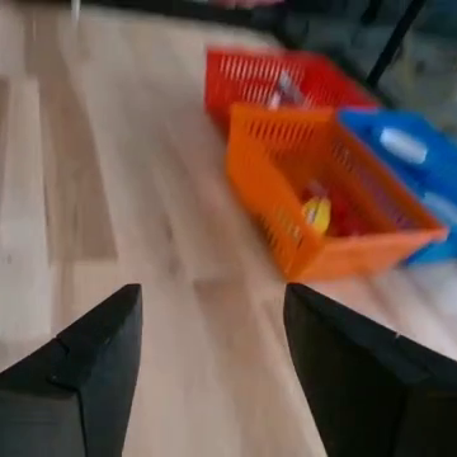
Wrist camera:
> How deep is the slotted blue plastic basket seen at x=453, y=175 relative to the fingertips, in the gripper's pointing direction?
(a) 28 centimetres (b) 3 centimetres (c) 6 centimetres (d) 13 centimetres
(a)
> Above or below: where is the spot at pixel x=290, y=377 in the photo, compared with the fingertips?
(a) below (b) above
(a)
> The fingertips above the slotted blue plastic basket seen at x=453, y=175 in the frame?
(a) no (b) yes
(a)
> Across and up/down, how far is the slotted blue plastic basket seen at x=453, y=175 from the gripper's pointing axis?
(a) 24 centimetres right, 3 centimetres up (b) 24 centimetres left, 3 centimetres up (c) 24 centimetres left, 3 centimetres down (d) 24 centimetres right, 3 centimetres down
(d)
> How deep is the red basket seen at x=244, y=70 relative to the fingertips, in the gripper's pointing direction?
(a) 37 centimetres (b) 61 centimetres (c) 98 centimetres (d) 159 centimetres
(a)
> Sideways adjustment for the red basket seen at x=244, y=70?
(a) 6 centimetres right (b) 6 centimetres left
(a)
